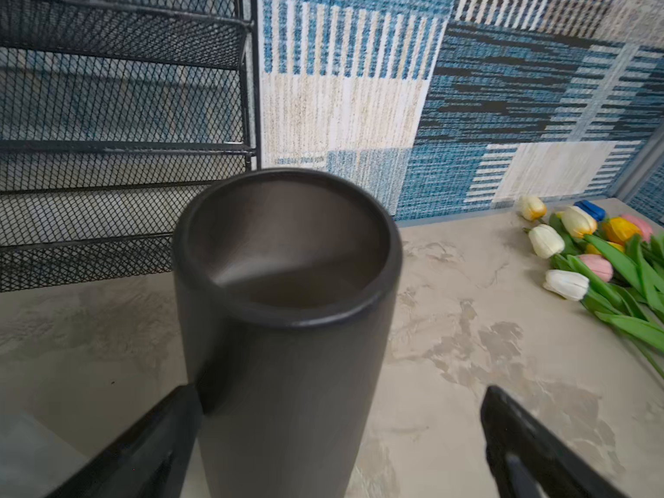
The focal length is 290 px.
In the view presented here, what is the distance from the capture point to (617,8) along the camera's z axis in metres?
0.372

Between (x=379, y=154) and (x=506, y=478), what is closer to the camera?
(x=506, y=478)

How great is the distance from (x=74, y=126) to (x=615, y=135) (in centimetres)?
82.9

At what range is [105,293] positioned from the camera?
31.3cm

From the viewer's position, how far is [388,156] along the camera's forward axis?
41.2 cm

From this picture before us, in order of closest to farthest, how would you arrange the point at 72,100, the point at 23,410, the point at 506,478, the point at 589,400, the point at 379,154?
the point at 506,478 < the point at 23,410 < the point at 72,100 < the point at 589,400 < the point at 379,154

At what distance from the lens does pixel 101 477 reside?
63 millimetres

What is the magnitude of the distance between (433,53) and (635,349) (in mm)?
404

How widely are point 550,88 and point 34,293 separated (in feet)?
2.286

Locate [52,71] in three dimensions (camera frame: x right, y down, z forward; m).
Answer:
(-0.234, -0.139, 0.242)

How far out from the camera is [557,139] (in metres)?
0.497

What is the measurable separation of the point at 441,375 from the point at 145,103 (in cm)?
37.7

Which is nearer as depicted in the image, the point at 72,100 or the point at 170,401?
the point at 170,401

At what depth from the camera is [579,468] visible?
6.3cm

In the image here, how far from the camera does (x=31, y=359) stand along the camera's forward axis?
0.261 meters

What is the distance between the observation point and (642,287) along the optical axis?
35.6 centimetres

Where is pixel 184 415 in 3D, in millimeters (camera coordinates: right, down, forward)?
(-43, 45, 89)
